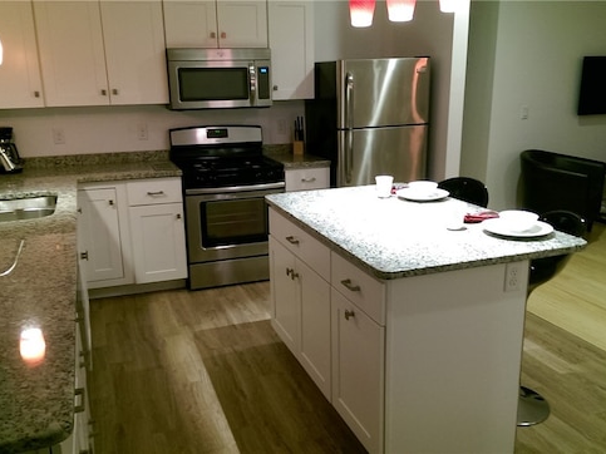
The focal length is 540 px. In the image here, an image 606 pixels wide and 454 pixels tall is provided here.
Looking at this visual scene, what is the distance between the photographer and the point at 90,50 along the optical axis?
145 inches

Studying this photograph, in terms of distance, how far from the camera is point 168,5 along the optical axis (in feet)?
12.3

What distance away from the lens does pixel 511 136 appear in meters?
5.26

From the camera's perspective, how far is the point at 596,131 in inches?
224

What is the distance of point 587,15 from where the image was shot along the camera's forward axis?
5.31 meters

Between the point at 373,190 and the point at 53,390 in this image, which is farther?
the point at 373,190

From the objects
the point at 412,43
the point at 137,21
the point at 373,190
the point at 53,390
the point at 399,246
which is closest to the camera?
the point at 53,390

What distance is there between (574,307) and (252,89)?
2.69 m

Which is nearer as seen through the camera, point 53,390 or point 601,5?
point 53,390

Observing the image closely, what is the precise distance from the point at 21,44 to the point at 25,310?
9.02 ft

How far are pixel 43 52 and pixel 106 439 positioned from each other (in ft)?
8.45

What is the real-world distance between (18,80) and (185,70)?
1098 millimetres

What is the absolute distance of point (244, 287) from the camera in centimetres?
408

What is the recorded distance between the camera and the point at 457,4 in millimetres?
2245

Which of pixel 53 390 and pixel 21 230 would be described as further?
pixel 21 230

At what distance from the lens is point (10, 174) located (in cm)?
365

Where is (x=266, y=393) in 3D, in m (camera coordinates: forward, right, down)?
(2.67, -0.18, 0.82)

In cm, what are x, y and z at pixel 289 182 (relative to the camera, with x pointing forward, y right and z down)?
(410, -10, -34)

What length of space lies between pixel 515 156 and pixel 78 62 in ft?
13.1

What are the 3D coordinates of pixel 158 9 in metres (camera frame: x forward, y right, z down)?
(3.75, -1.00, -1.51)

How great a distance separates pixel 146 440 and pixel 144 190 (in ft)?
6.25

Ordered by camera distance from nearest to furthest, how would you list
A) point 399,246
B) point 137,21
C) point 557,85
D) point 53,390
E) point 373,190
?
point 53,390
point 399,246
point 373,190
point 137,21
point 557,85

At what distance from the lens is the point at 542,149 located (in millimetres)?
5441
